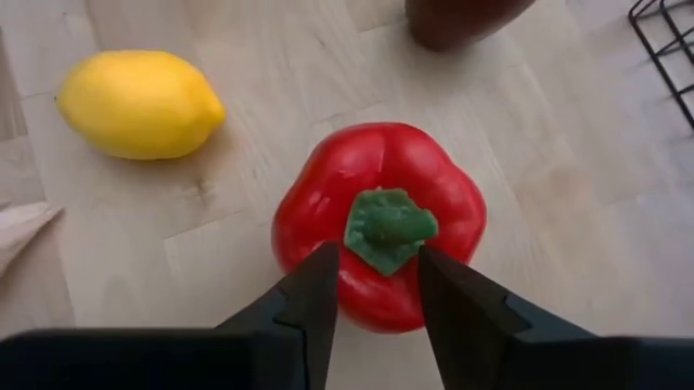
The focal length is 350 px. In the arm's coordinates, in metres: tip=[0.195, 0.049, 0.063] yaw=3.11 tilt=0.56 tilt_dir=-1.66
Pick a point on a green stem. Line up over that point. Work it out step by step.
Green stem: pixel (387, 225)
Going straight down, the gripper lands at: (381, 256)
Error right in the picture ≈ 0.002 m
Error up in the picture ≈ 0.010 m
Picture right, in the arm's axes = (cos(yaw), sin(yaw)) = (cos(3.11), sin(3.11)) = (-1.000, 0.032)
Picture up, in the arm's axes = (-sin(yaw), cos(yaw)) = (-0.032, -1.000)
Move = error right × picture right + error up × picture up = 0.002 × (-1.000, 0.032) + 0.010 × (-0.032, -1.000) = (-0.002, -0.010) m
Goal = tip + move = (0.195, 0.049) + (-0.002, -0.010) = (0.193, 0.039) m
Length of the move = √((-0.002)² + (-0.010)²) = 0.010 m
Lined up before moving (within 0.02 m)? 0.010 < 0.02, so yes
